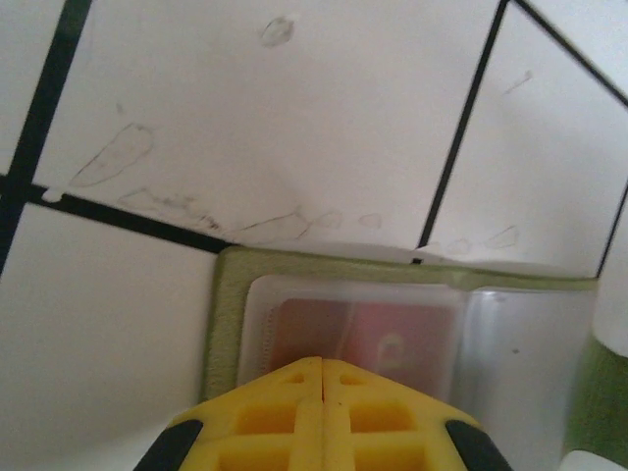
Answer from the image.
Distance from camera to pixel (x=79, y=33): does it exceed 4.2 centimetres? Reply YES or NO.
YES
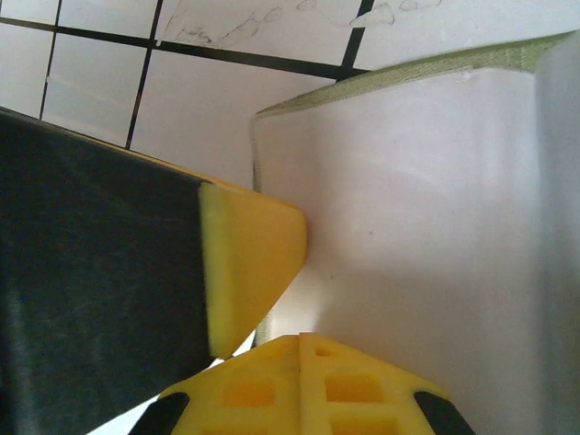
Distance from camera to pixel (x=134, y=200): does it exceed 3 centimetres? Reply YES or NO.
YES
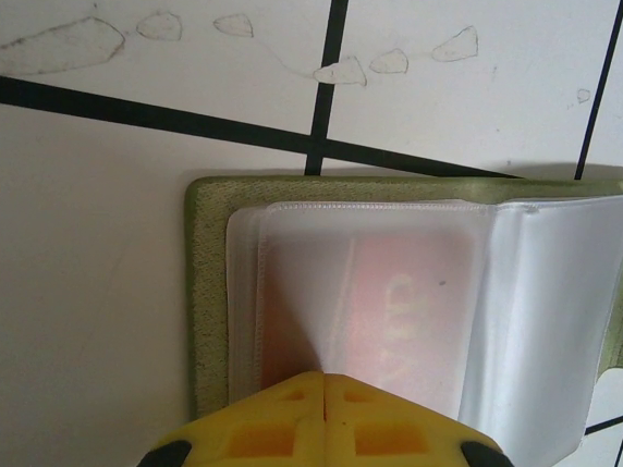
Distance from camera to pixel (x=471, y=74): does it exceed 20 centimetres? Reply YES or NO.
NO
